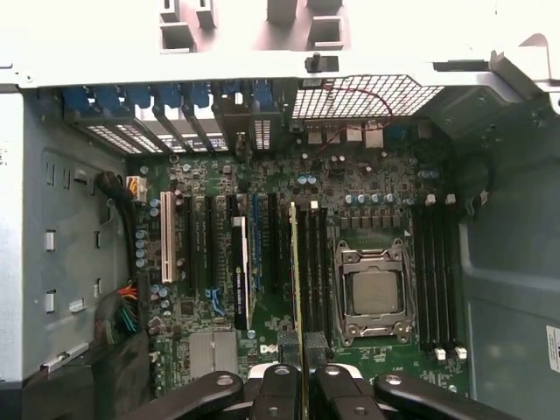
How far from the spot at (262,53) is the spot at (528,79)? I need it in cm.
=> 16.2 cm
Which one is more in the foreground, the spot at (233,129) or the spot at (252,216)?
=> the spot at (233,129)
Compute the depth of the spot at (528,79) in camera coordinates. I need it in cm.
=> 20.9 cm
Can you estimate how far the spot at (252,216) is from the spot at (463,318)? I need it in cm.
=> 23.3 cm
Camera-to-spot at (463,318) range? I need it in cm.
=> 34.2 cm
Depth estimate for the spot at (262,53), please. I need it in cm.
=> 19.9 cm
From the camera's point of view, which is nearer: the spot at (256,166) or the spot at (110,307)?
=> the spot at (110,307)
